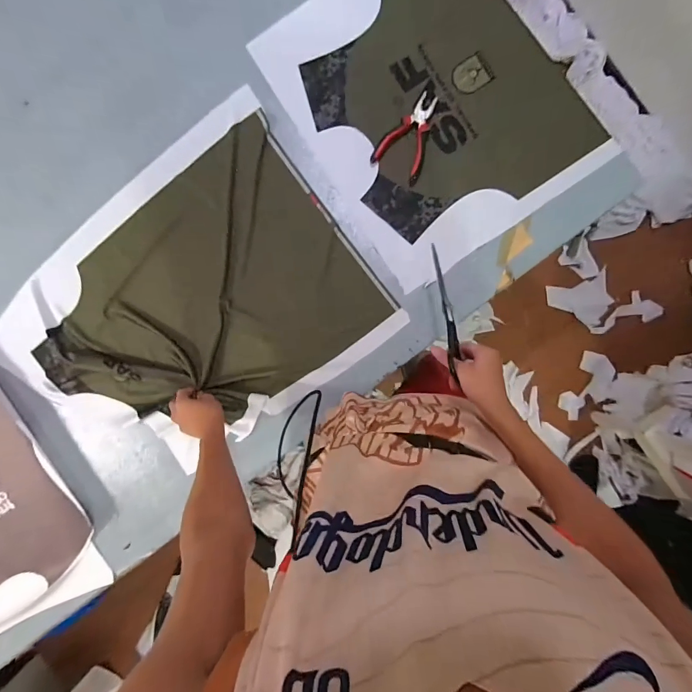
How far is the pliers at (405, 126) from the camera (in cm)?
68.5
